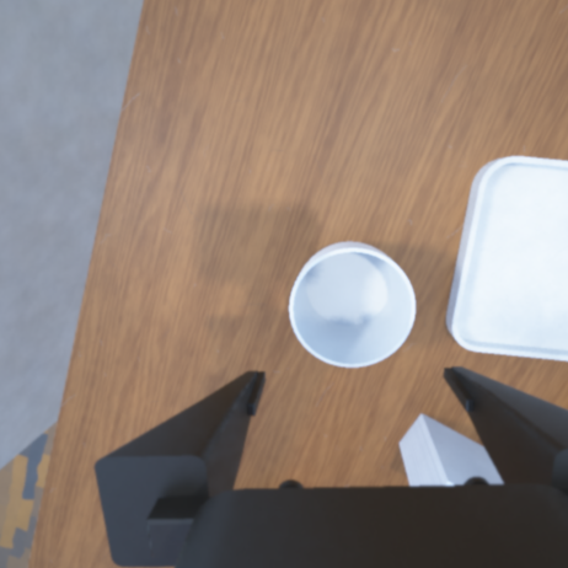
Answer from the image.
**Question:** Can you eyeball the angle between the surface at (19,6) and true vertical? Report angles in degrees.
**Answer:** 0

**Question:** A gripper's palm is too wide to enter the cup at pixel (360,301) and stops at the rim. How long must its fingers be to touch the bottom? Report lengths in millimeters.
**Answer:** 50

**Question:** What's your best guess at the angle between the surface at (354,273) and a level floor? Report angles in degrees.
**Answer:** 0

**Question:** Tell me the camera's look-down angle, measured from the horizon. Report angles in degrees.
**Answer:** 73

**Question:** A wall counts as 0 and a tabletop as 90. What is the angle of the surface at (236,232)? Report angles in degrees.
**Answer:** 90

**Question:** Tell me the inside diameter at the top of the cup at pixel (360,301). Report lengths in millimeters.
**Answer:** 67

